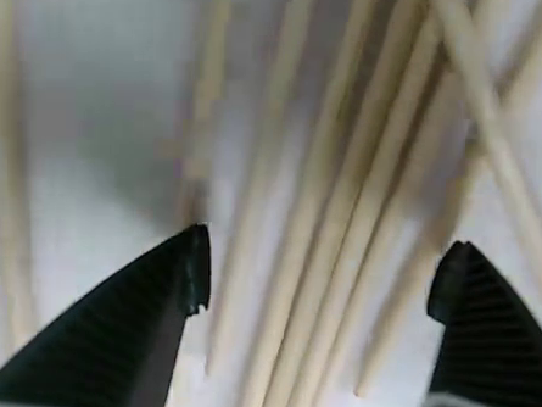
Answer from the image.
pixel [257, 74] depth (inches) = 4.8
depth at pixel [290, 363] (inches) = 6.0
measured depth of pixel [262, 230] (inches) = 5.4
pixel [186, 286] z distance from camera (inches) = 4.7
measured depth of pixel [283, 118] (inches) = 5.0
estimated 3D distance, pixel [290, 363] to pixel [262, 230] (inches) = 1.6
estimated depth of pixel [196, 218] (inches) = 5.2
